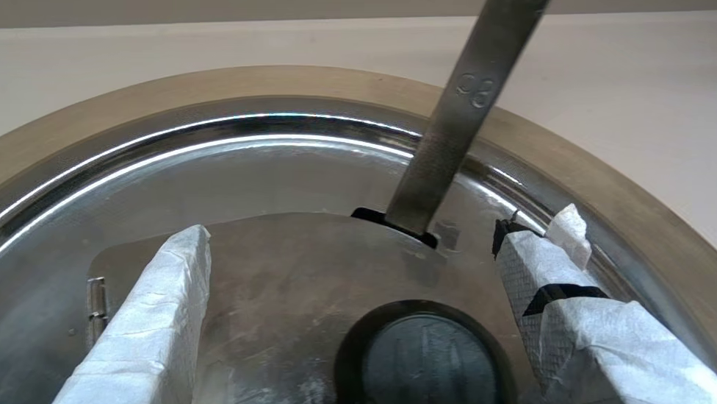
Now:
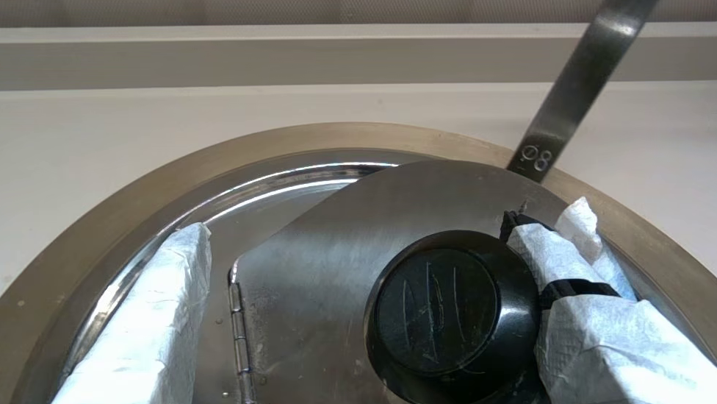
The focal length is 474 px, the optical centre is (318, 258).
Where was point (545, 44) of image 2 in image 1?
out of view
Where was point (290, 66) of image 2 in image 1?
[172, 18]
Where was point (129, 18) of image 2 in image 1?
out of view
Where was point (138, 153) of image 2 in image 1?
out of view
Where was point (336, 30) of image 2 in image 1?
out of view
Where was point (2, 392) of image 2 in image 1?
out of view
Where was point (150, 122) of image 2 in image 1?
out of view
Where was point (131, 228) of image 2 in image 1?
out of view
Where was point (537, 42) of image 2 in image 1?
out of view
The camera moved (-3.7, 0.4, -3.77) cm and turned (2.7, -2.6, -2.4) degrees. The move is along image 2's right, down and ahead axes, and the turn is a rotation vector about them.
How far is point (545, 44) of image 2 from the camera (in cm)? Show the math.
Match in image 1: out of view, so can't triangulate
Estimated depth ≈ 25.5 cm
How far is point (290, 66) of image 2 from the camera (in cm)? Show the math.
Match in image 1: (172, 18)
Lens distortion: small
With the camera's turn undone = (172, 18) rotated by (-2.7, 2.6, 2.4) degrees = (208, 43)
Shift in x = 208 - 290 = -82 px
Pixels from centre = 208 - 318 = -110 px
Depth = (focal length · move right - pixels from centre · move ahead) / shift = (474 · (-3.7) - (-110) · (-3.77)) / (-82) = (-1753.8 - 414.7) / (-82) = -2168.5 / (-82) = 26.4 cm
